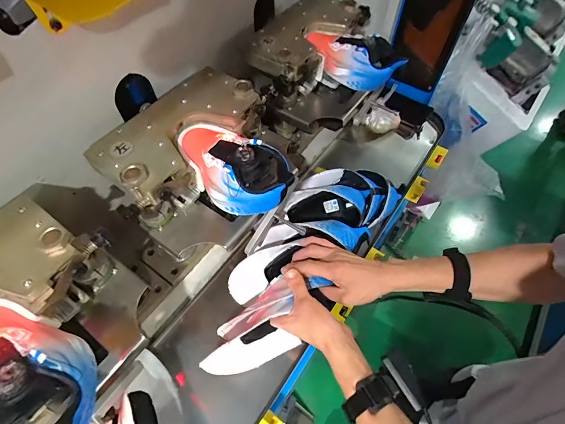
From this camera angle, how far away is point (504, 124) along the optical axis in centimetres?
108.0

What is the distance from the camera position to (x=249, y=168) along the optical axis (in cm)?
47.2

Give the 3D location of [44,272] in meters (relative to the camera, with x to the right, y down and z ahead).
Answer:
(-0.294, 0.074, 0.398)

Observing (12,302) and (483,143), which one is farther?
(483,143)

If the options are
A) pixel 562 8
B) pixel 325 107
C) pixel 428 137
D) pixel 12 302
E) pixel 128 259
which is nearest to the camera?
pixel 12 302

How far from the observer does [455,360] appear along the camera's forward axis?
136.7cm

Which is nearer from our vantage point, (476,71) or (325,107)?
(325,107)

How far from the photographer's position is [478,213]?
185.5 cm

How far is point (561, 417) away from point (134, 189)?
552 mm

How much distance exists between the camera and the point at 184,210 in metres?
0.564

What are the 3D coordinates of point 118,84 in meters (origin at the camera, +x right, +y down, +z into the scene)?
(-0.285, -0.221, 0.561)

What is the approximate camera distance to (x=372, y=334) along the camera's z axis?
1401 millimetres

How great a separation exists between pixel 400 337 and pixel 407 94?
1020 millimetres

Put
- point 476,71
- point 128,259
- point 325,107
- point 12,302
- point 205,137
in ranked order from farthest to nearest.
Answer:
point 476,71
point 325,107
point 128,259
point 205,137
point 12,302

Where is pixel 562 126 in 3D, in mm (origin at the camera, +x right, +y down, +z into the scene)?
(1892, -574, 2161)

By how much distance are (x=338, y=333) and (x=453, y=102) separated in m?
0.969

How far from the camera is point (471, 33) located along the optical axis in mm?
928

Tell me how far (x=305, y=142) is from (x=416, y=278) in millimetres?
508

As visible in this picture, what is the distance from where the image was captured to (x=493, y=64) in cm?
101.0

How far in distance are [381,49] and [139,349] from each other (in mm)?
678

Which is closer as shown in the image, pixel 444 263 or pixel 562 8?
pixel 444 263

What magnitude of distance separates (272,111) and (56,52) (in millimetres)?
407

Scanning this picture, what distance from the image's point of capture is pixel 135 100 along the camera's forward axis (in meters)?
0.590
